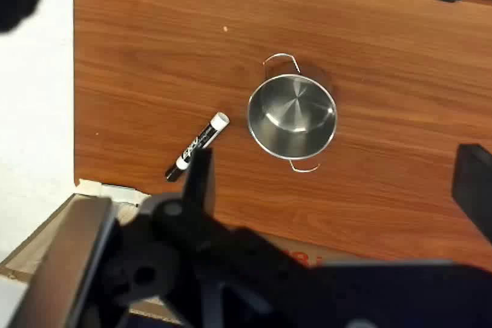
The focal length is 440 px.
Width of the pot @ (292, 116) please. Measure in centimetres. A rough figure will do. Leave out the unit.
10
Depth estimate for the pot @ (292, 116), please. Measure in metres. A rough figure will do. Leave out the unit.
0.52
